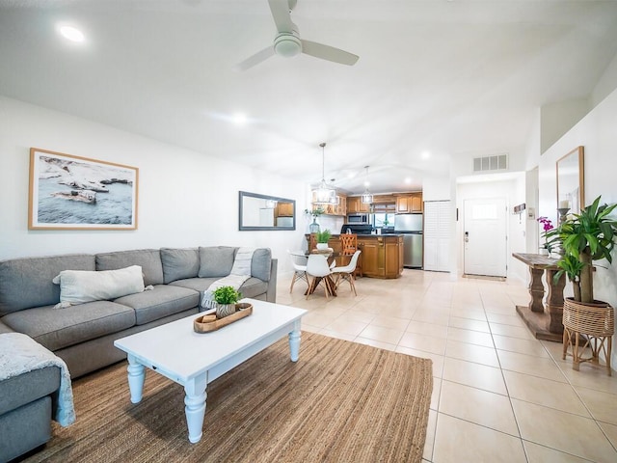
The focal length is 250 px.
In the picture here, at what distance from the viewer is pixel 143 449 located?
1303 mm

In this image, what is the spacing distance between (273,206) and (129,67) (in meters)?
3.60

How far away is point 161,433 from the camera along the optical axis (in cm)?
141

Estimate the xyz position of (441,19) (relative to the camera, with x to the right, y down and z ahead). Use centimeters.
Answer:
(106, -170, 201)

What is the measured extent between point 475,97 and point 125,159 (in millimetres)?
4536

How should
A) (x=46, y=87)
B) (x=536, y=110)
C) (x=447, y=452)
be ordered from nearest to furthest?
(x=447, y=452), (x=46, y=87), (x=536, y=110)

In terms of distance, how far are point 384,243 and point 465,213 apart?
2395mm

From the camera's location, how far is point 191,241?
3.97m

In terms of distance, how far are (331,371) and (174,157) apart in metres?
3.54

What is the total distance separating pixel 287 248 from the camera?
6023 millimetres

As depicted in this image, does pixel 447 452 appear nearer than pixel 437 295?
Yes

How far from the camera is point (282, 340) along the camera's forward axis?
256 centimetres

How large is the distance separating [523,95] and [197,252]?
4887 mm

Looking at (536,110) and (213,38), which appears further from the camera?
(536,110)

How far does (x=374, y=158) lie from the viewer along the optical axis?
5391 millimetres

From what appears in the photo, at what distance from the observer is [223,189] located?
14.8 feet

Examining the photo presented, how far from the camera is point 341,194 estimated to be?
8141mm

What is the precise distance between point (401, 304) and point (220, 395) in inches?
114

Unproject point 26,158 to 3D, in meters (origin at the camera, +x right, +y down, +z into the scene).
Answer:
(-2.73, -0.71, 2.44)

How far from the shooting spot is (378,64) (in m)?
2.47

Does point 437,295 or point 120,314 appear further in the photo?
point 437,295

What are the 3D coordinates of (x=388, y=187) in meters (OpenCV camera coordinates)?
(2.42, -1.33, 7.64)

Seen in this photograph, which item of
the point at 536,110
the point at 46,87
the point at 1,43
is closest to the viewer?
the point at 1,43
